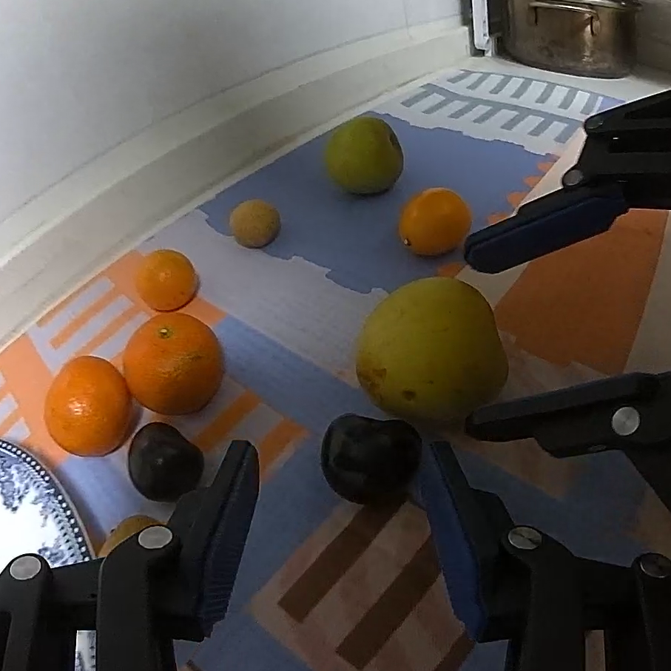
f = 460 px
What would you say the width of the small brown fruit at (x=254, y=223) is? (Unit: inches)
1.1 in.
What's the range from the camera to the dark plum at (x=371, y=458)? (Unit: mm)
126 mm.
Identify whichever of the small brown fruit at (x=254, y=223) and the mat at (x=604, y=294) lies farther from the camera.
The small brown fruit.
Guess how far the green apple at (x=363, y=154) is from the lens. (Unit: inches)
9.5 in.
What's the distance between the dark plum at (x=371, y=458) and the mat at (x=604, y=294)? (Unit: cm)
13.8 cm.
